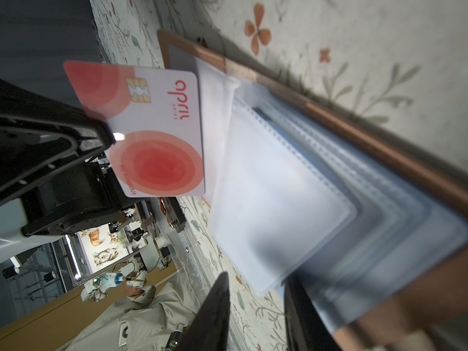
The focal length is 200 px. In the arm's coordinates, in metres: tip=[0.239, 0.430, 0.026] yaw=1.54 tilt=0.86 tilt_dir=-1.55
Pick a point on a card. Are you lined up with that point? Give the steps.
Card: at (144, 100)
Spot straight below the gripper: (269, 277)
Offset right in the image ≈ -0.070 m
Offset up in the image ≈ 0.072 m
Image right, in the arm's axes = (cos(yaw), sin(yaw)) = (cos(1.54), sin(1.54)) = (0.031, 1.000)
Image up, in the arm's axes = (-sin(yaw), cos(yaw)) = (-1.000, 0.031)
Move = offset right × image right + offset up × image up = -0.070 × (0.031, 1.000) + 0.072 × (-1.000, 0.031) = (-0.074, -0.068) m
New position = tip + move = (0.239, 0.430) + (-0.074, -0.068) = (0.165, 0.362) m
Length of the move = √((-0.074)² + (-0.068)²) = 0.100 m
Lined up (within 0.02 m)? 0.100 ≥ 0.02, so no
